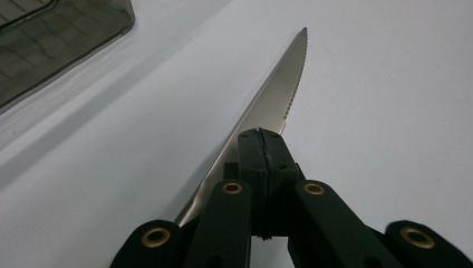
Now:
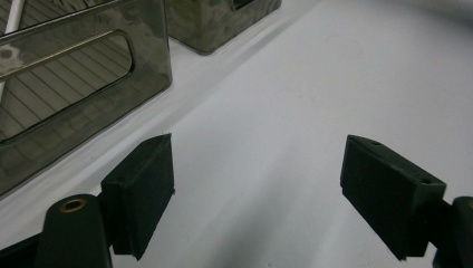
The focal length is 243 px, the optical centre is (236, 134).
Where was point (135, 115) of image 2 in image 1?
[81, 70]
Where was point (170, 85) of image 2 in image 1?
[132, 26]
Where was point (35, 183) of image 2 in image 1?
out of view
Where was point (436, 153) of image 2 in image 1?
out of view
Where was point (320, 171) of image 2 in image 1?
[334, 149]
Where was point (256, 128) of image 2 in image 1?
[249, 90]
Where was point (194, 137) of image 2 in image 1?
[164, 102]
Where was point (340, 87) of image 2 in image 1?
[363, 34]
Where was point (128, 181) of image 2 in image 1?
on the gripper
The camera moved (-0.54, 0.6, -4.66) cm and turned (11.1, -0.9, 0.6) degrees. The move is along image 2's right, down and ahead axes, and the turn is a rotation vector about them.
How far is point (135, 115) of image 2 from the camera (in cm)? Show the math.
Same point in image 1: (81, 70)
Lens distortion: small
Corrected for the turn = (81, 70) rotated by (-11.1, 0.9, -0.6) degrees = (90, 120)
Shift in x = 90 − 135 = -45 px
Pixels from centre = 90 − 236 = -146 px
Depth = (focal length × move right − pixels from centre × move ahead) / shift = (243 × (-0.54) − (-146) × (-4.66)) / (-45) = (-131.22 − 680.36) / (-45) = -811.58 / (-45) = 18.0 cm
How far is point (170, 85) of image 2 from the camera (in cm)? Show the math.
Same point in image 1: (132, 26)
Lens distortion: small
Corrected for the turn = (132, 26) rotated by (-11.1, 0.9, -0.6) degrees = (142, 80)
Shift in x = 142 − 170 = -28 px
Pixels from centre = 142 − 236 = -94 px
Depth = (focal length × move right − pixels from centre × move ahead) / shift = (243 × (-0.54) − (-94) × (-4.66)) / (-28) = (-131.22 − 438.04) / (-28) = -569.26 / (-28) = 20.3 cm
